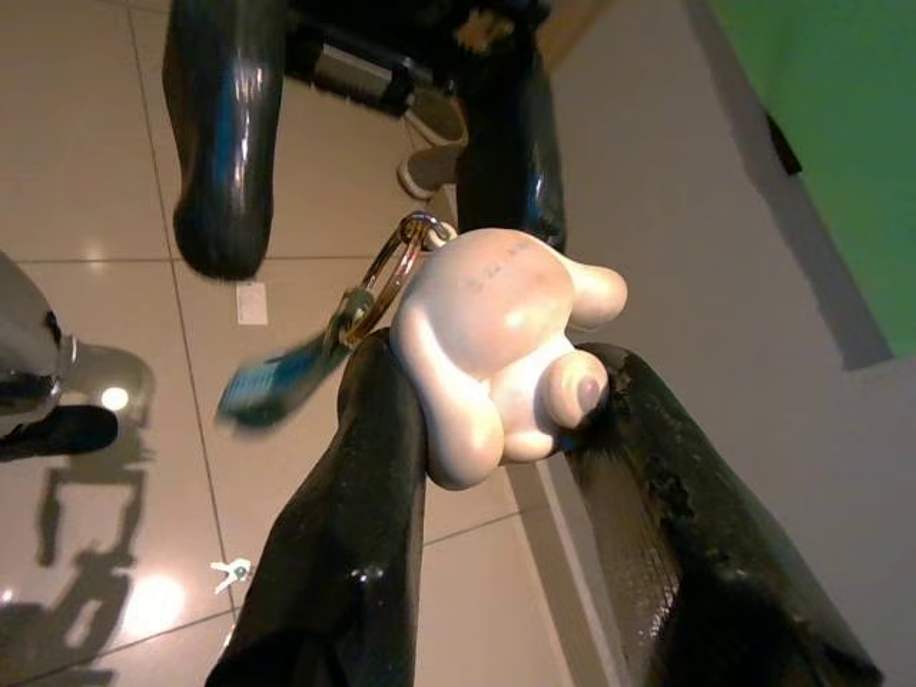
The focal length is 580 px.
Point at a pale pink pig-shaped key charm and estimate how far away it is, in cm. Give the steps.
Pixel: (497, 372)
Edges: (484, 229), (549, 453)
Size in the image = √((549 − 484)² + (453 − 229)²) = 233 px
True size ≈ 3.6 cm
Distance = focal length × true size / size in the image = 580 × 3.6 / 233 = 9.0 cm
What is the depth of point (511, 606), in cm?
94.7
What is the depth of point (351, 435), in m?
0.073
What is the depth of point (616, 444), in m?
0.078
